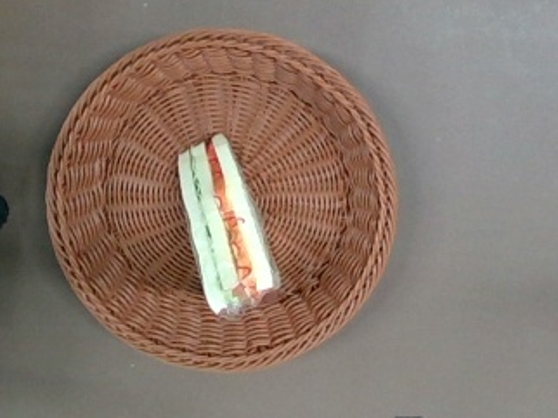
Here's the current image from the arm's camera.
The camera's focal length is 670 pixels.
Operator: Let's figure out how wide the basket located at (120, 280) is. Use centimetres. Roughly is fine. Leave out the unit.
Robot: 29
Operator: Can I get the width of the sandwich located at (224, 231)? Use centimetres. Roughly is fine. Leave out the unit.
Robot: 6
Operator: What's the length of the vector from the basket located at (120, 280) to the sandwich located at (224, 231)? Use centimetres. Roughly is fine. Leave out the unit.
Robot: 13
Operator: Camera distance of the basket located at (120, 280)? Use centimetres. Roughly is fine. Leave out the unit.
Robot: 59
